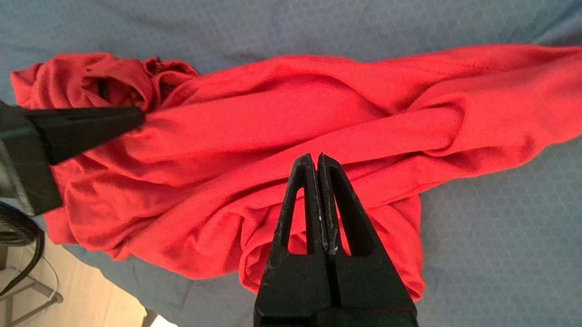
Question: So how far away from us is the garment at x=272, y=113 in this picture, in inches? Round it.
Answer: approximately 8 in

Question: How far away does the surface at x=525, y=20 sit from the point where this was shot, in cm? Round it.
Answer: approximately 18 cm

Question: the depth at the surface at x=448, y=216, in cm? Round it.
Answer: approximately 22 cm

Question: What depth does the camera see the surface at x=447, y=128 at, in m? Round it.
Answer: approximately 0.17 m

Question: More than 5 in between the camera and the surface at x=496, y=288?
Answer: yes

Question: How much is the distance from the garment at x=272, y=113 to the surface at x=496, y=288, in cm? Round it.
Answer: approximately 21 cm

